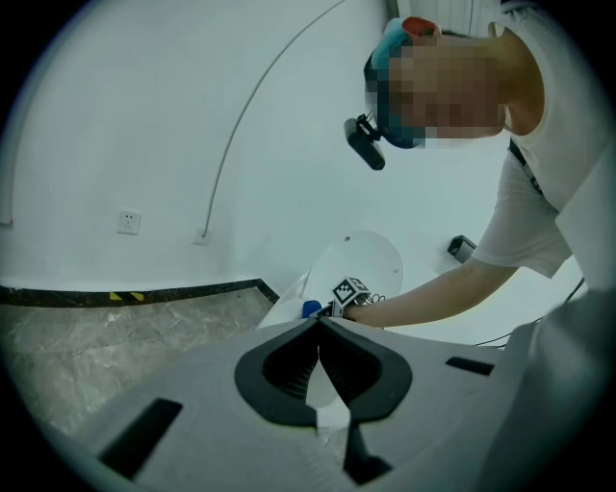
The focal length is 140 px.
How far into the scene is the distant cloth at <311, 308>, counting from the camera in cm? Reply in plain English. The distant cloth at <311, 308> lies at roughly 47 cm from the camera.
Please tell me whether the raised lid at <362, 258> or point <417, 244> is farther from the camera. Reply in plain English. Comparing the raised lid at <362, 258> with point <417, 244>, the object at greater depth is point <417, 244>.
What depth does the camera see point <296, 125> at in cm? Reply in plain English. Along the camera's viewing axis, point <296, 125> is 66 cm out.
